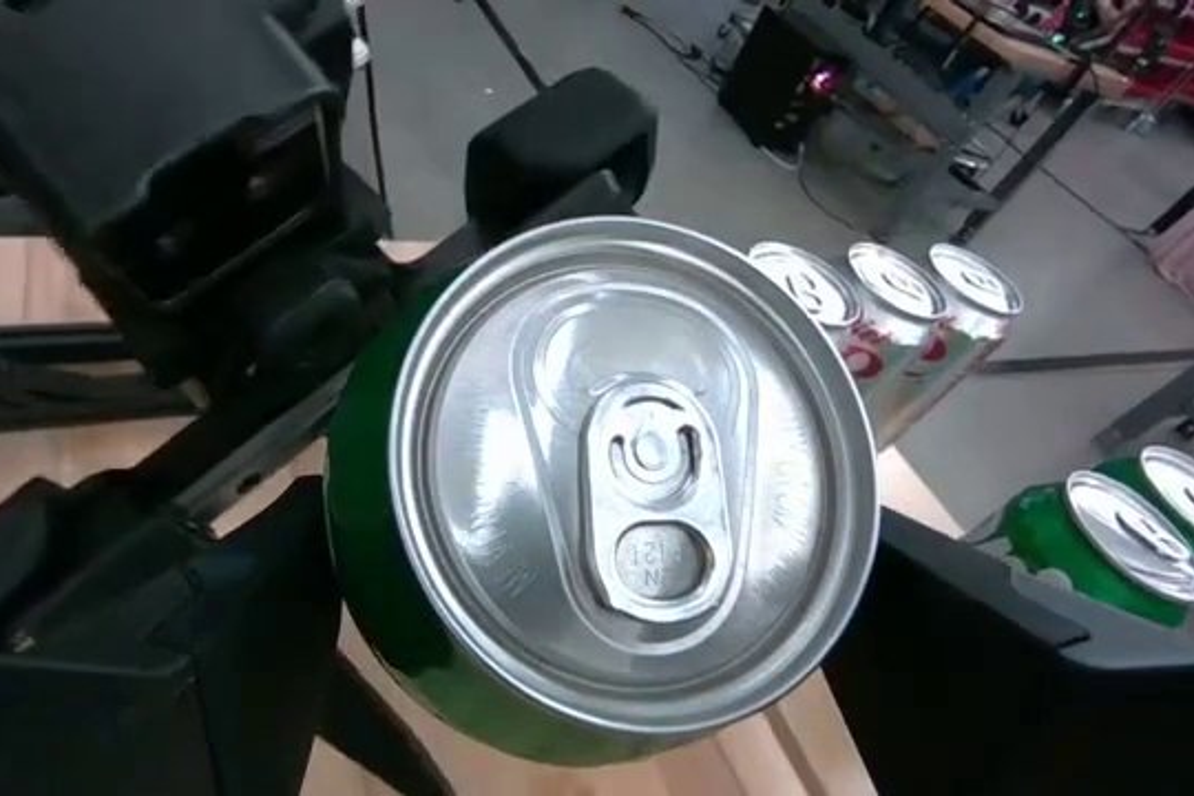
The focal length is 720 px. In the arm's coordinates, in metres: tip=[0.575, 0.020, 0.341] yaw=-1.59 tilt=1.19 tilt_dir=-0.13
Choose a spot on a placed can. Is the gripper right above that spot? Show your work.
Placed can: pixel (1077, 529)
Where the gripper would land: (588, 511)
Offset right in the image ≈ 0.222 m
Offset up in the image ≈ 0.089 m, ignoring height (the point only appears below the landing spot because of the viewpoint)
Image right, in the arm's axes = (cos(yaw), sin(yaw)) = (cos(-1.59), sin(-1.59)) = (-0.019, -1.000)
Image up, in the arm's axes = (-sin(yaw), cos(yaw)) = (1.000, -0.019)
Move = offset right × image right + offset up × image up = 0.222 × (-0.019, -1.000) + 0.089 × (1.000, -0.019) = (0.085, -0.224) m
New position = tip + move = (0.575, 0.020) + (0.085, -0.224) = (0.660, -0.204) m
Length of the move = √(0.085² + (-0.224)²) = 0.240 m
Lined up (within 0.02 m)? 0.240 ≥ 0.02, so no
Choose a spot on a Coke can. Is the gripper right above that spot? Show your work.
Coke can: pixel (901, 295)
Where the gripper would land: (588, 511)
Offset right in the image ≈ 0.194 m
Offset up in the image ≈ 0.213 m
Image right, in the arm's axes = (cos(yaw), sin(yaw)) = (cos(-1.59), sin(-1.59)) = (-0.019, -1.000)
Image up, in the arm's axes = (-sin(yaw), cos(yaw)) = (1.000, -0.019)
Move = offset right × image right + offset up × image up = 0.194 × (-0.019, -1.000) + 0.213 × (1.000, -0.019) = (0.209, -0.198) m
New position = tip + move = (0.575, 0.020) + (0.209, -0.198) = (0.784, -0.178) m
Length of the move = √(0.209² + (-0.198)²) = 0.288 m
Lined up (within 0.02 m)? 0.288 ≥ 0.02, so no
